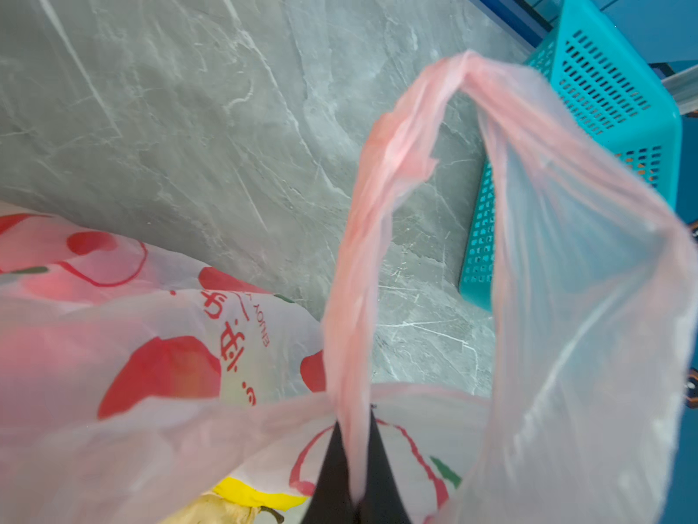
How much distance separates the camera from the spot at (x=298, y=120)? 28.6 cm
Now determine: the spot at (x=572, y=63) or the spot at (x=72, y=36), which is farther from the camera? the spot at (x=572, y=63)
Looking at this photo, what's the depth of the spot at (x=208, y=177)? 25.6 cm
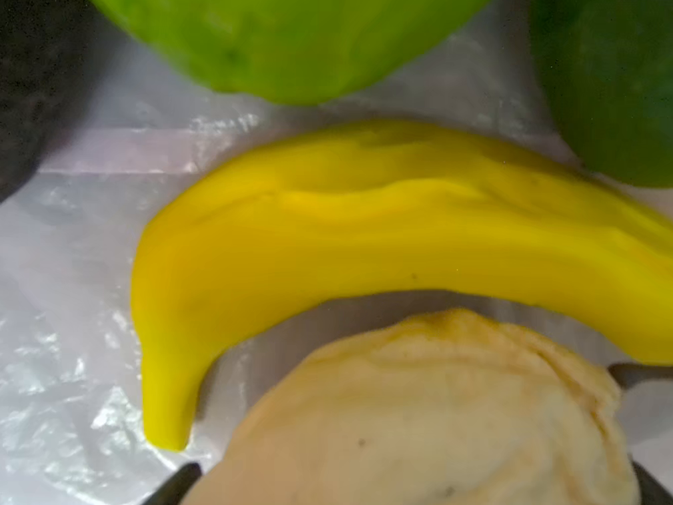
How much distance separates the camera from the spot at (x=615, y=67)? 6.1 cm
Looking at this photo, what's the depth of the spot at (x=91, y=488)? 13.3 cm
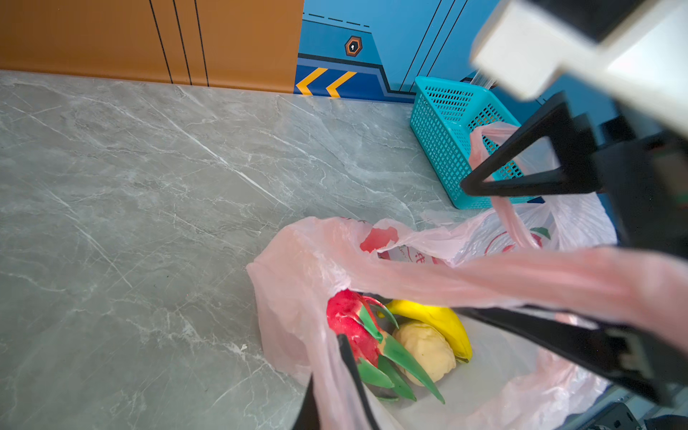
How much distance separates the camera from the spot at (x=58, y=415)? 23.5 cm
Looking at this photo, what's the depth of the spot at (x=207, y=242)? 35.9 cm
